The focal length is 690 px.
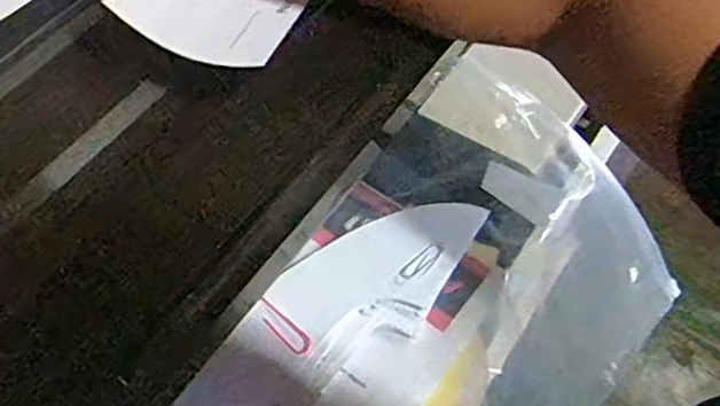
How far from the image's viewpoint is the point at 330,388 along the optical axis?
356mm

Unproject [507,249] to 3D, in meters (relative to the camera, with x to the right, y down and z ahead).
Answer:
(0.085, 0.027, 0.402)

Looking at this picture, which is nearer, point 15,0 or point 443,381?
point 15,0

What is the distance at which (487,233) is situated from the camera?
1.331 feet

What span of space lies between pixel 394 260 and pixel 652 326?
180 millimetres

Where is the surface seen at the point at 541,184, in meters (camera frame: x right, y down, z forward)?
(0.111, -0.012, 0.426)

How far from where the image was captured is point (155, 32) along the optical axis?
287 mm

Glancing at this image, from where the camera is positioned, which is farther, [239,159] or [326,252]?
[326,252]

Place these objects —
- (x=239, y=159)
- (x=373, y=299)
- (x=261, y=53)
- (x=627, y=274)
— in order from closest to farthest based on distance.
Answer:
(x=261, y=53) → (x=239, y=159) → (x=373, y=299) → (x=627, y=274)

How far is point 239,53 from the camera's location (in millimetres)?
283

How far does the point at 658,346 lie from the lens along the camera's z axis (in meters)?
0.442

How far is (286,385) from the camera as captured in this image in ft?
1.153

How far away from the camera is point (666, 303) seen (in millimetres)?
450

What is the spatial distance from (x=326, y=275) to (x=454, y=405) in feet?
0.322

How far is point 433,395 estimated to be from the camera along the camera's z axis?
14.13 inches

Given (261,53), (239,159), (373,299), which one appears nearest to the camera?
(261,53)

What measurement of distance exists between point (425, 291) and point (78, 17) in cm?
22.0

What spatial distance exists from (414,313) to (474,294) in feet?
0.122

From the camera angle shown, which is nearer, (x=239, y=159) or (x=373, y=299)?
(x=239, y=159)

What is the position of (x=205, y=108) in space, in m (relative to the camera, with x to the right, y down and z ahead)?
(-0.073, -0.045, 0.330)

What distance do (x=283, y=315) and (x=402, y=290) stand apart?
2.61 inches

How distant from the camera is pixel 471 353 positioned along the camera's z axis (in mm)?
372
